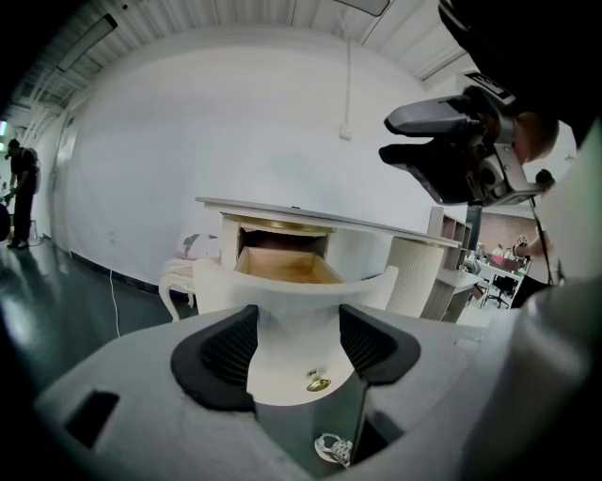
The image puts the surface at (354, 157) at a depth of 33.5 in.
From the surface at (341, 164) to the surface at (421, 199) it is 33.0 in.
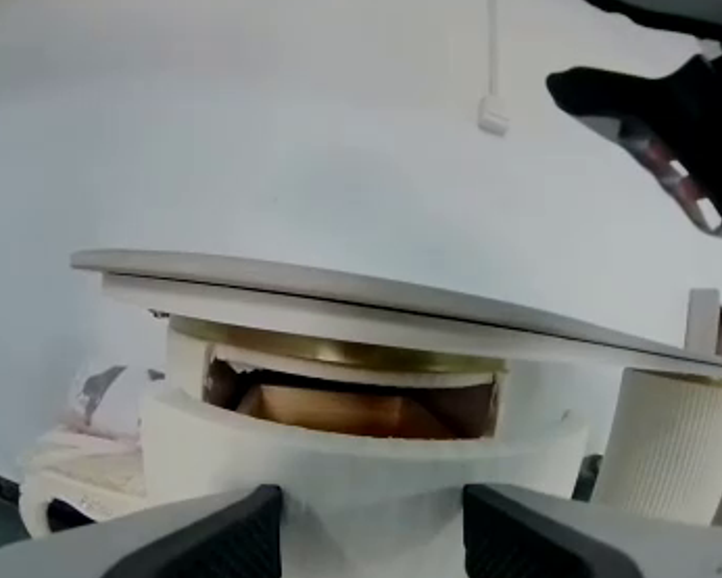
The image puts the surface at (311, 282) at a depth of 4.4 in.
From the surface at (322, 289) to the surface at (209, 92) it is 35.0 in.
